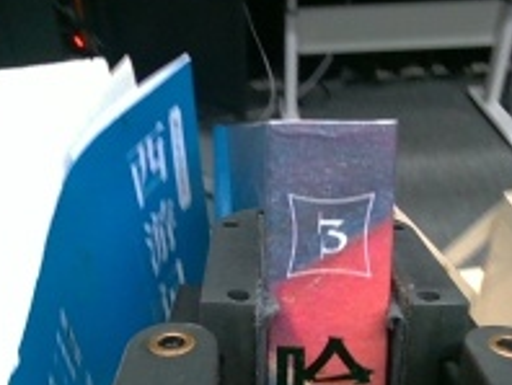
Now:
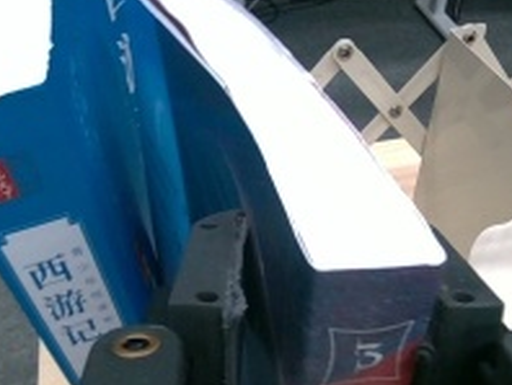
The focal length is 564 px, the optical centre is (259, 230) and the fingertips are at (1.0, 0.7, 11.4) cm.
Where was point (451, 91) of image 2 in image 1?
[505, 249]
